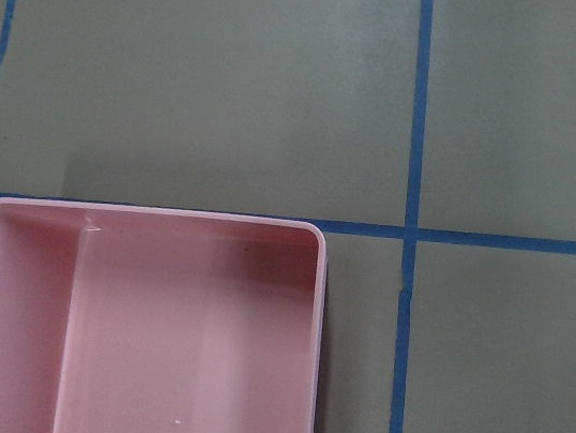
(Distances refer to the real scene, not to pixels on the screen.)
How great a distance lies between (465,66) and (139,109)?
290 mm

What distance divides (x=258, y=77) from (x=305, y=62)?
4.4cm

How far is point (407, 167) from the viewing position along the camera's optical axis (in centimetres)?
40.8

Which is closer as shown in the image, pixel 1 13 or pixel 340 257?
pixel 340 257

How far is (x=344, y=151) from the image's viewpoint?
0.418 m

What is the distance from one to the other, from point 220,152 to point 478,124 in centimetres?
22.0

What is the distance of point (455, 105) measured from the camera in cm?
40.6

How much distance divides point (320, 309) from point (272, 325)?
0.116m

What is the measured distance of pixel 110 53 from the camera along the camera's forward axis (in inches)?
18.36

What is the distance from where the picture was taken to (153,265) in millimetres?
435

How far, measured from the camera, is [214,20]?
1.480ft

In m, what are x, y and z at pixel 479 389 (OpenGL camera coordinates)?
(0.147, -0.133, -0.383)

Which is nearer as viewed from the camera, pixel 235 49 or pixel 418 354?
pixel 418 354

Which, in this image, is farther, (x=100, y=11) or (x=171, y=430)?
(x=100, y=11)

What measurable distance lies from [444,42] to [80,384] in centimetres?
42.8

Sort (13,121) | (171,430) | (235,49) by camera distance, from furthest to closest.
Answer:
(13,121) > (235,49) > (171,430)

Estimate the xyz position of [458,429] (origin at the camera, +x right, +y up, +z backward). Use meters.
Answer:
(0.131, -0.163, -0.383)

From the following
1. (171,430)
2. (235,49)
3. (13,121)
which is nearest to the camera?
(171,430)

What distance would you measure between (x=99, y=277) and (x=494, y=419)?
345 millimetres

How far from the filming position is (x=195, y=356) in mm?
420

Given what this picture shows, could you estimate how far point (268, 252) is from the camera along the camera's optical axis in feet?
1.376

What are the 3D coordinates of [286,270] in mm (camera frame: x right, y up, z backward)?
(-1, -45, -415)

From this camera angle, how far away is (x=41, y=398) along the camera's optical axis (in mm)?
419
